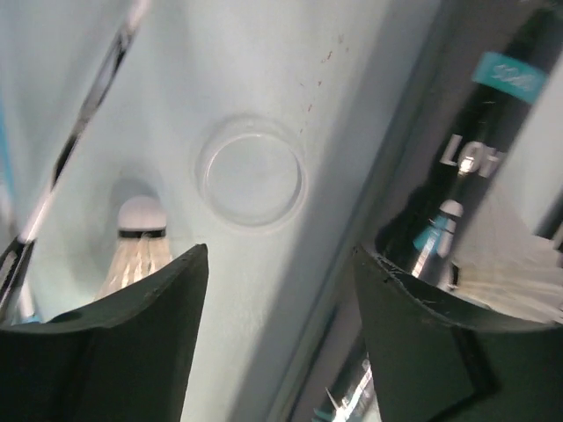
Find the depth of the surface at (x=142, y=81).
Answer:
18.7 centimeters
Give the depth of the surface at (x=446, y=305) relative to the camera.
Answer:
8.3 centimeters
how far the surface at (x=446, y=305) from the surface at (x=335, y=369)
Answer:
14.5 centimeters
